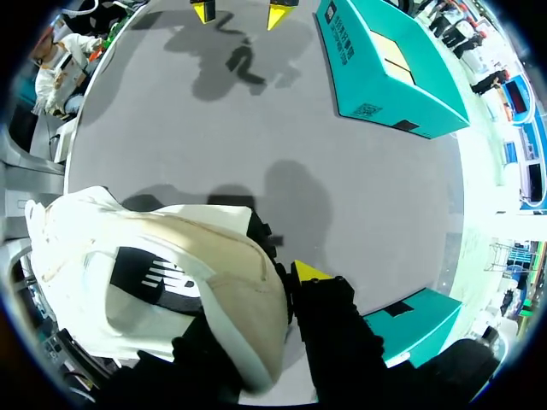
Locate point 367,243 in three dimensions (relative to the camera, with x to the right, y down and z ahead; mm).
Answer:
(168, 84, 291)

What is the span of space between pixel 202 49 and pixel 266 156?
0.281m

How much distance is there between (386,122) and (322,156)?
0.163 m

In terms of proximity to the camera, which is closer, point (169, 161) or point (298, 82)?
point (169, 161)

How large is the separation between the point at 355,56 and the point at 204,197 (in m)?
0.326

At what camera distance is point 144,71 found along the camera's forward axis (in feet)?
0.796

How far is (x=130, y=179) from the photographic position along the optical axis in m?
0.240

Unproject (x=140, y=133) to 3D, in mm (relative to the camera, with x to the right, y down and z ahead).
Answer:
(-242, -113, 244)

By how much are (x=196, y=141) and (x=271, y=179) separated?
13.5 cm

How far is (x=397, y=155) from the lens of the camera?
307mm

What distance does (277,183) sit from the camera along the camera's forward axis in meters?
0.273

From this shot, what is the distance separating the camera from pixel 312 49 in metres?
0.291

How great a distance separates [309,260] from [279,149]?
0.183m

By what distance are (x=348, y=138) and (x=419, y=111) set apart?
0.150 meters

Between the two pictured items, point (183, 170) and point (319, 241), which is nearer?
point (183, 170)

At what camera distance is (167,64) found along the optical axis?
0.821 feet

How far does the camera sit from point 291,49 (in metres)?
0.285

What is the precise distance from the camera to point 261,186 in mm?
270

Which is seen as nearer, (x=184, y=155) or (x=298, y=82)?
(x=184, y=155)

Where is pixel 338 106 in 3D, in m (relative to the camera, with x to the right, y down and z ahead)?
(0.115, -0.165, 0.286)

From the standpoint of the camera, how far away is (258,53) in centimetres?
27.6
